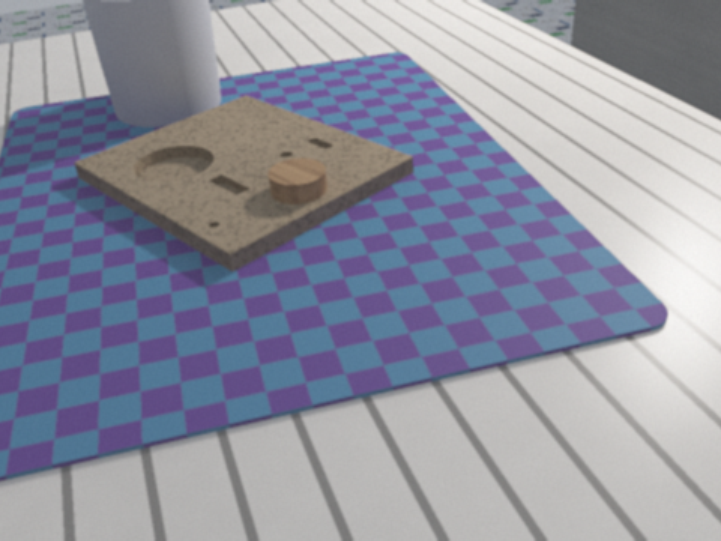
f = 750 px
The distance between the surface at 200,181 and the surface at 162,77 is 11.7 cm.
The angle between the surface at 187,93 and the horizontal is 87°.
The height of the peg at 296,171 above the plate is 1.2 cm.
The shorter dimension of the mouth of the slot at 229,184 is 1.0 cm.
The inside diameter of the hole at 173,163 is 4.9 cm.
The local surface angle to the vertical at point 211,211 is 90°.
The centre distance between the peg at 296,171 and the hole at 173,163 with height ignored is 9.0 cm.
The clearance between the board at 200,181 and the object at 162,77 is 1.5 cm.
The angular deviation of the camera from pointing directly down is 55°.
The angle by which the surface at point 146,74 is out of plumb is 2°.
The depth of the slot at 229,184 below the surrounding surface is 0.5 cm.
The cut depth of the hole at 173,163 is 0.8 cm.
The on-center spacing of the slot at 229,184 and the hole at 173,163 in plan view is 5.0 cm.
